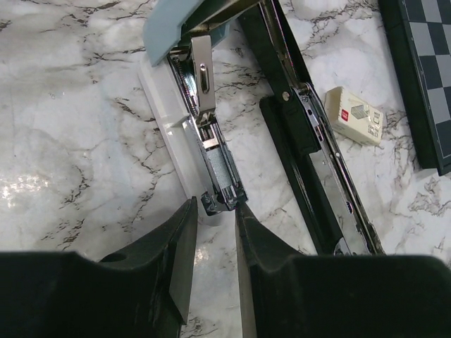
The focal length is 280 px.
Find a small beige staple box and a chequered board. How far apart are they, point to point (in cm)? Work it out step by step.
Small beige staple box: at (353, 117), depth ≈ 22.1 cm
Chequered board: at (428, 15), depth ≈ 29.5 cm
Difference across the image ≈ 17.0 cm
Depth difference = 29.5 − 22.1 = 7.4 cm
Straight-line distance = √(difference across the image² + depth difference²) = √(17.0² + 7.4²) = 18.5 cm
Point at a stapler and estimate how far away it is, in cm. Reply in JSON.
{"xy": [182, 29], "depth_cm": 11.7}
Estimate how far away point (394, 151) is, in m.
0.273
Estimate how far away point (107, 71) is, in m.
0.148
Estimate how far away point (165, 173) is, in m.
0.158
